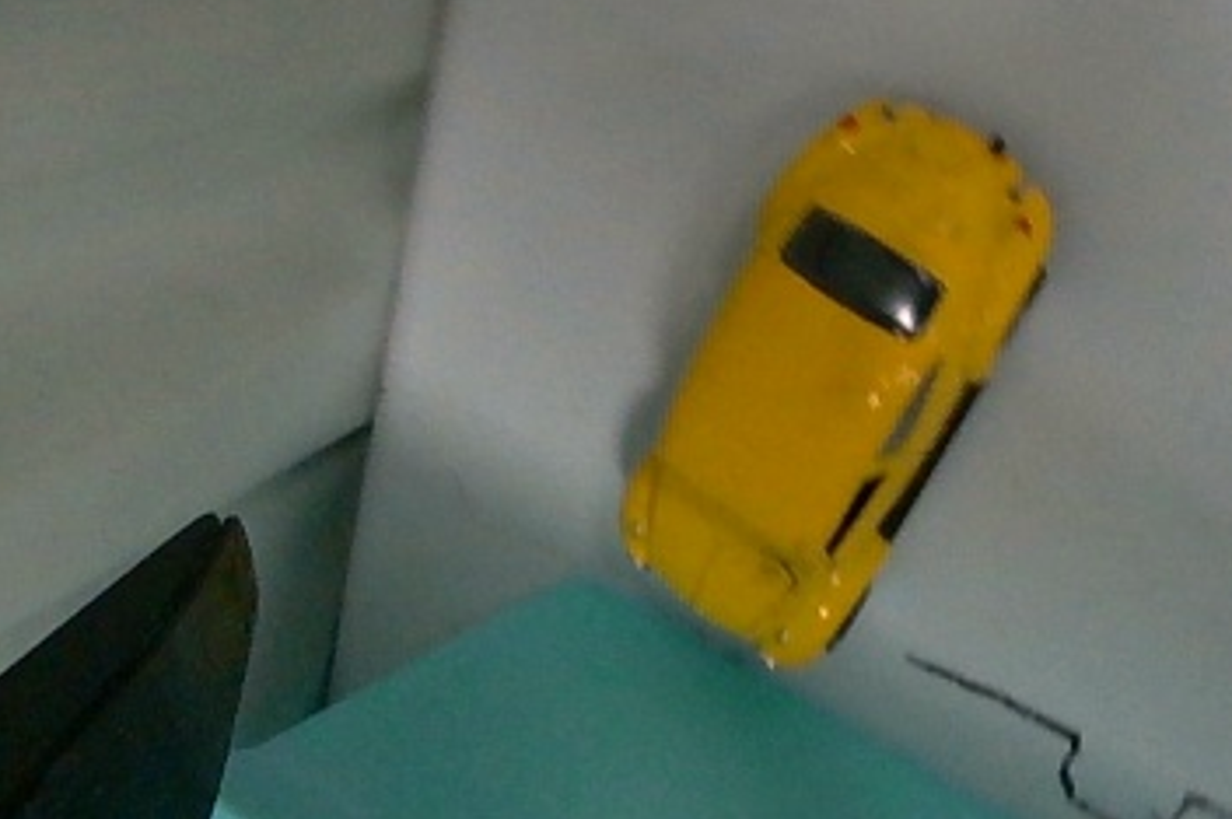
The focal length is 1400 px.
Teleop here, how wide is the toy at <845, 379> so I can set the jaws? Measure in centimetres. 4.3
How long is the toy at <845, 379> in reality? Measure in centimetres. 9.5
